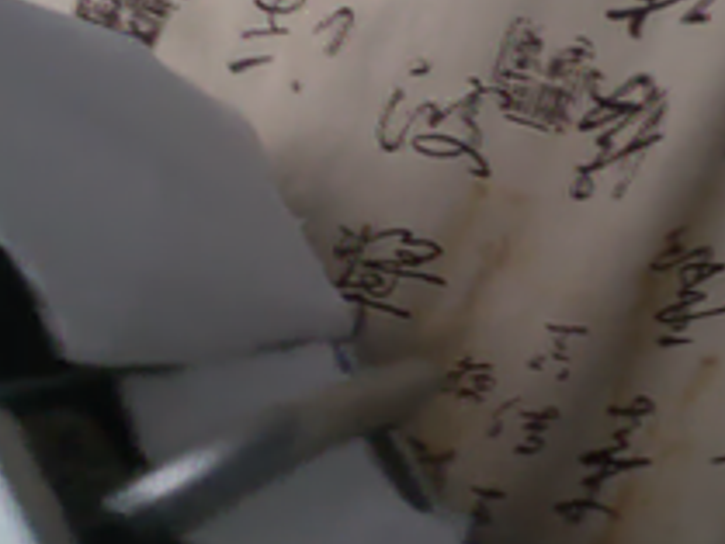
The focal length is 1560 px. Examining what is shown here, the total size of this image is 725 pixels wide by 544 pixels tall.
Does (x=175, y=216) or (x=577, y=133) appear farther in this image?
(x=577, y=133)

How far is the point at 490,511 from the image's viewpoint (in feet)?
1.598

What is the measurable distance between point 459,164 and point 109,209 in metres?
0.200

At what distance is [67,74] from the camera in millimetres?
328

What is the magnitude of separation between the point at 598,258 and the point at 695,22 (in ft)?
0.260

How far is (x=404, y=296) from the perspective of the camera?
499mm

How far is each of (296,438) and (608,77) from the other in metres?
0.226

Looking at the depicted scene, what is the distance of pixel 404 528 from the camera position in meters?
0.401

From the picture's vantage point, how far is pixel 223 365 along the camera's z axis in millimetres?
348

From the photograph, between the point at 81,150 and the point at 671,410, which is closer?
the point at 81,150

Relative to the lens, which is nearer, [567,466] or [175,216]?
[175,216]

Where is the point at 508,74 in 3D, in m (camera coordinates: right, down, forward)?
(0.046, -0.063, 0.492)

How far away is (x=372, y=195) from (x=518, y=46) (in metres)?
0.066

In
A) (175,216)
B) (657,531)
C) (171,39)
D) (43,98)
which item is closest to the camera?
(43,98)

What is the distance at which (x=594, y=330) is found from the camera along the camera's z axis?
482 mm

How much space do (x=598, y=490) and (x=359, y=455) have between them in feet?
0.334

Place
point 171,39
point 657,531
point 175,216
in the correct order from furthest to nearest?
point 171,39 > point 657,531 > point 175,216

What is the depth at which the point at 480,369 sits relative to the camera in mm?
491

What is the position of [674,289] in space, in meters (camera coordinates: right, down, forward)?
(0.097, 0.005, 0.479)

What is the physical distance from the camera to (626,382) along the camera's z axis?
0.483 metres

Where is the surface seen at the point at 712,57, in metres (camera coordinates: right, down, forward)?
(0.108, -0.067, 0.476)

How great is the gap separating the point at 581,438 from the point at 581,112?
4.03 inches

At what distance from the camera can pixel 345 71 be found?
0.504 metres
